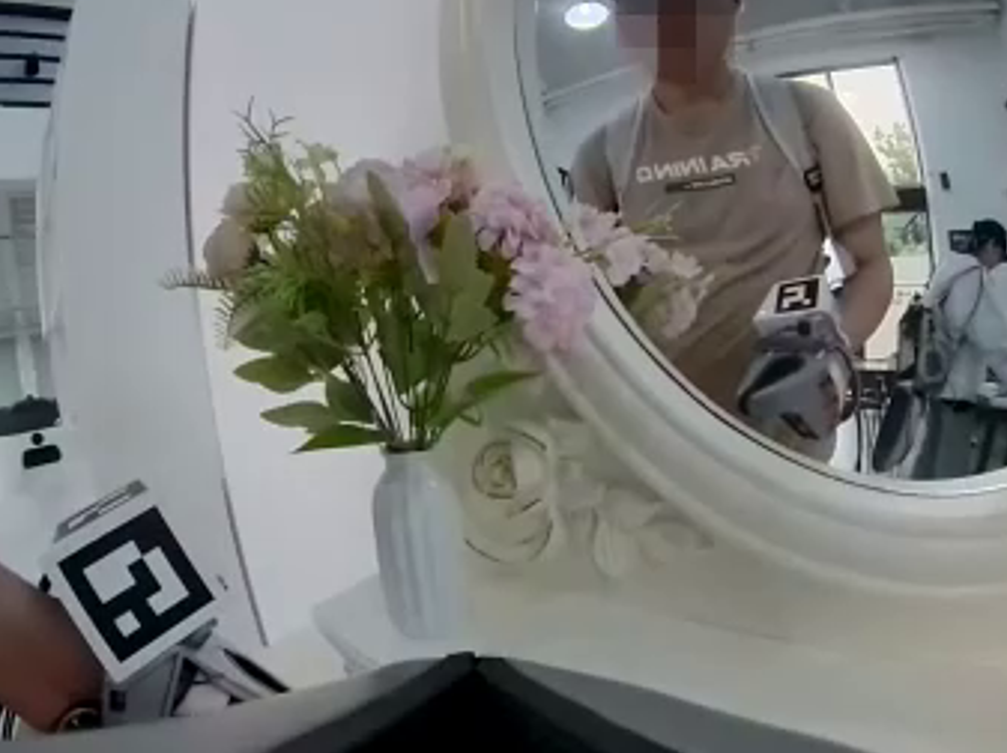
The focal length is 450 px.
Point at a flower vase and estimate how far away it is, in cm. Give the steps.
Location: (419, 515)
Edges: (377, 545), (461, 545)
Apparent size = 461 − 377 = 84 px
True size ≈ 5.2 cm
Depth = focal length × true size / apparent size = 450 × 5.2 / 84 = 27.9 cm
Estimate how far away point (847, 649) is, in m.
0.202
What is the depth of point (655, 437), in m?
0.242
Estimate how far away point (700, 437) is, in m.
0.228
